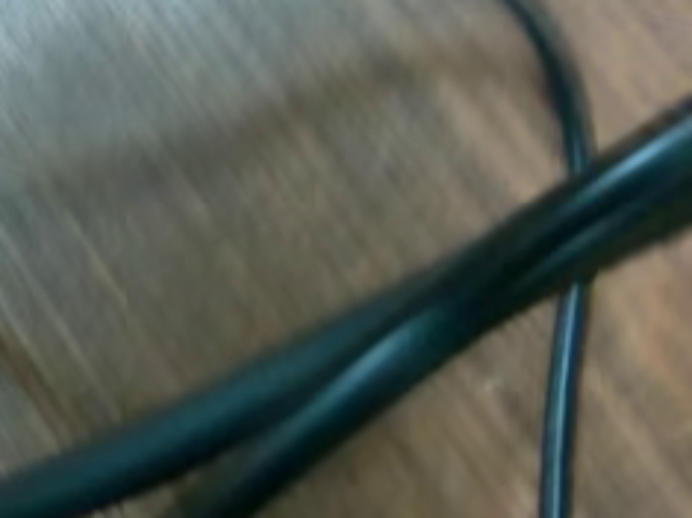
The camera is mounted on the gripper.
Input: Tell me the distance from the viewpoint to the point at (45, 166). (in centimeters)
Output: Depth: 12.6 centimeters.
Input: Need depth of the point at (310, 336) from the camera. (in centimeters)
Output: Roughly 12.0 centimeters from the viewpoint.
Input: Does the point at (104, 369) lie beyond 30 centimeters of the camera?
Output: No
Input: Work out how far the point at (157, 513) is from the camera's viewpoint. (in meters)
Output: Close to 0.118 meters.
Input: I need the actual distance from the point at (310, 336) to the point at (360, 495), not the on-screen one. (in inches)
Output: Estimated: 0.8 inches.
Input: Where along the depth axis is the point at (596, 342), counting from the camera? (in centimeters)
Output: Its depth is about 12.2 centimeters.
